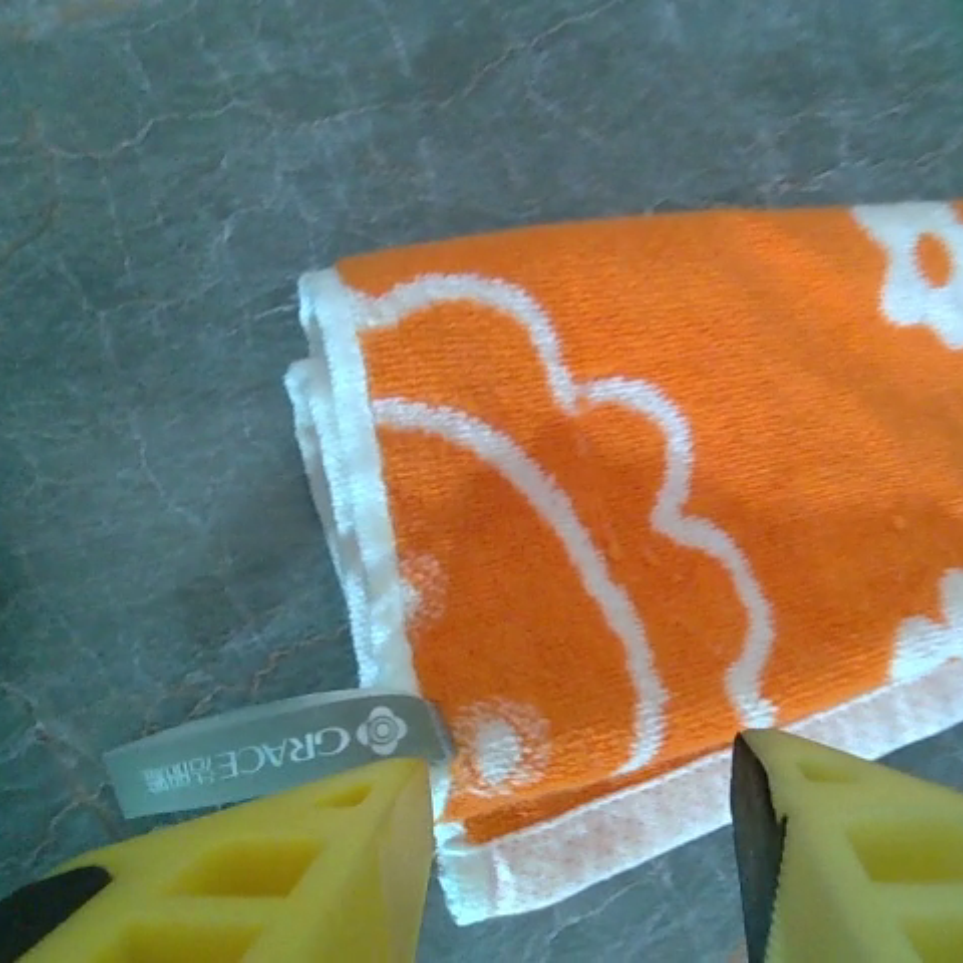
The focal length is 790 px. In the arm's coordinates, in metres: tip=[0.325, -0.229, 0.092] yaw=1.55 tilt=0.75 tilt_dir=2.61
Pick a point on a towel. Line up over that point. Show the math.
Towel: pixel (671, 482)
Spot straight below the gripper: (464, 729)
Gap right in the picture ≈ 0.046 m
Gap up in the picture ≈ 0.048 m
Picture right, in the arm's axes = (cos(yaw), sin(yaw)) = (cos(1.55), sin(1.55)) = (0.021, 1.000)
Picture up, in the arm's axes = (-sin(yaw), cos(yaw)) = (-1.000, 0.021)
Move = gap right · picture right + gap up · picture up = 0.046 · (0.021, 1.000) + 0.048 · (-1.000, 0.021) = (-0.047, 0.047) m
Target = tip + move = (0.325, -0.229) + (-0.047, 0.047) = (0.278, -0.182) m
Length of the move = √((-0.047)² + 0.047²) = 0.066 m
Lined up to begin with (within 0.02 m)? 0.066 ≥ 0.02, so no
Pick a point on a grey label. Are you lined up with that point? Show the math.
Grey label: pixel (255, 751)
Spot straight below the gripper: (464, 729)
Gap right in the picture ≈ -0.034 m
Gap up in the picture ≈ -0.003 m
Picture right, in the arm's axes = (cos(yaw), sin(yaw)) = (cos(1.55), sin(1.55)) = (0.021, 1.000)
Picture up, in the arm's axes = (-sin(yaw), cos(yaw)) = (-1.000, 0.021)
Move = gap right · picture right + gap up · picture up = -0.034 · (0.021, 1.000) + (-0.003) · (-1.000, 0.021) = (0.002, -0.034) m
Target = tip + move = (0.325, -0.229) + (0.002, -0.034) = (0.327, -0.263) m
Length of the move = √(0.002² + (-0.034)²) = 0.034 m
Lined up (within 0.02 m)? 0.034 ≥ 0.02, so no
